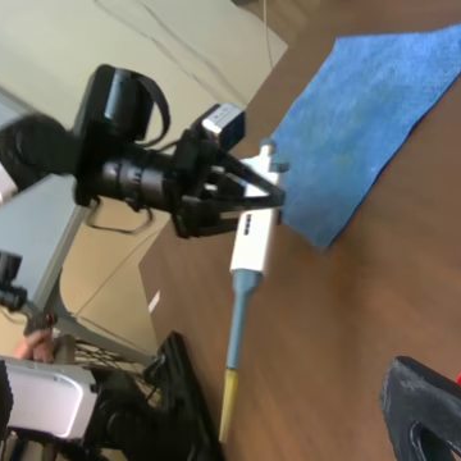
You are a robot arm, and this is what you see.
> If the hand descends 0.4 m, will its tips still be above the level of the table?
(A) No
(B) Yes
(A) No
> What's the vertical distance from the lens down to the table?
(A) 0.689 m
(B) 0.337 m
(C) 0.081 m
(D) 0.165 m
(B) 0.337 m
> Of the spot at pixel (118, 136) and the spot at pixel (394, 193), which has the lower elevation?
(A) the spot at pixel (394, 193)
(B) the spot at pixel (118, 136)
(A) the spot at pixel (394, 193)
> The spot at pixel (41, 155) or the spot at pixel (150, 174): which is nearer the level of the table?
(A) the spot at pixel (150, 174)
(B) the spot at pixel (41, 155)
(A) the spot at pixel (150, 174)
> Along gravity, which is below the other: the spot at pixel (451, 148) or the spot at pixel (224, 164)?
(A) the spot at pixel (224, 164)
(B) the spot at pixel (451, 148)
(B) the spot at pixel (451, 148)
